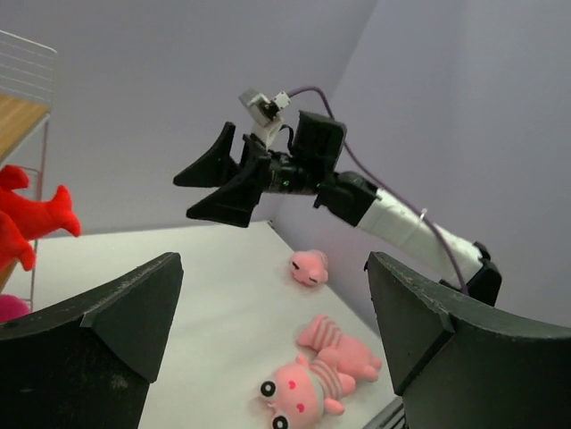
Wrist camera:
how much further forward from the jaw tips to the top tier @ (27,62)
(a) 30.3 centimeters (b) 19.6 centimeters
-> a
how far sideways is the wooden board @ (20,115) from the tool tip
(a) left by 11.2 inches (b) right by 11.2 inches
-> a
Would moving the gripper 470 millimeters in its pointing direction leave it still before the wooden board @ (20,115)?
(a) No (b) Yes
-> a
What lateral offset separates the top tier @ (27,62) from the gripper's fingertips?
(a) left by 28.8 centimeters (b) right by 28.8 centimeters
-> a
